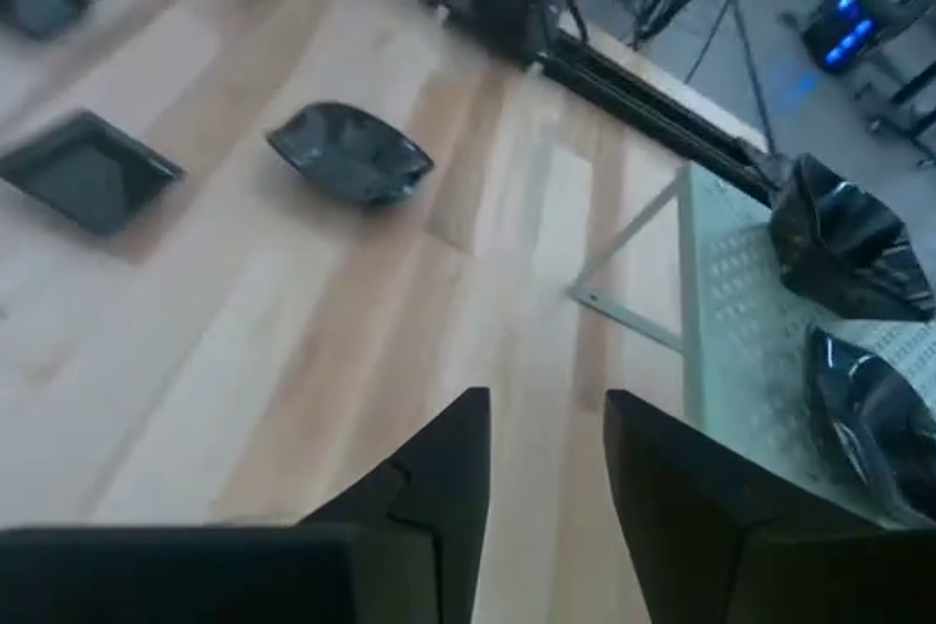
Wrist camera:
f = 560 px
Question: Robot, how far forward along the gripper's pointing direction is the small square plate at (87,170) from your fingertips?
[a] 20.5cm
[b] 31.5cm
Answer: a

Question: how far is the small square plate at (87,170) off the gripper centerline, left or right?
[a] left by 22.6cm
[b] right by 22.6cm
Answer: a

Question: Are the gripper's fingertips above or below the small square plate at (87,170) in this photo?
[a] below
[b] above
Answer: a

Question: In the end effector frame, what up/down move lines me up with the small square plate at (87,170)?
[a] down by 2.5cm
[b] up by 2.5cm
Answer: b

